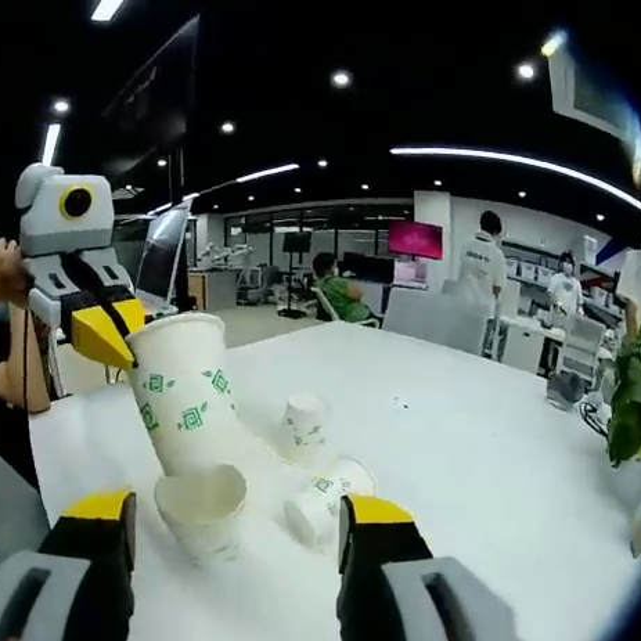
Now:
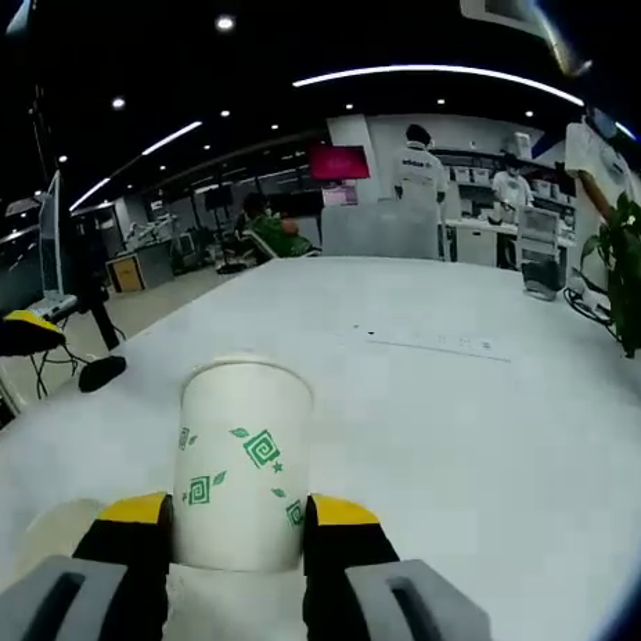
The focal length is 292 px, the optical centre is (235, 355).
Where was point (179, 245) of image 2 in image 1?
[248, 277]
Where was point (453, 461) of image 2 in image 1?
[439, 507]
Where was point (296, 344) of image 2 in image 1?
[346, 399]
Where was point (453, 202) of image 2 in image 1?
[511, 299]
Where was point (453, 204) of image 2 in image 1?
[511, 300]
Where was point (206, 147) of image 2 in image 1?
[297, 190]
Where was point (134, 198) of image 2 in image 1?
[217, 219]
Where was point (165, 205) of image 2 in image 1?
[245, 235]
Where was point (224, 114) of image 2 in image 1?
[322, 163]
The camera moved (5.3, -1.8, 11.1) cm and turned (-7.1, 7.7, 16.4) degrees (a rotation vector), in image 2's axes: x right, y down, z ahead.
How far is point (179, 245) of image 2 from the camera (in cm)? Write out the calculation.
Match in image 1: (248, 277)
Lens distortion: too large to triangulate
Estimated depth ≈ 496.8 cm
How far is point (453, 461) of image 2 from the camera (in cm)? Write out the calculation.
Match in image 1: (439, 507)
Lens distortion: too large to triangulate
Estimated depth ≈ 20.1 cm
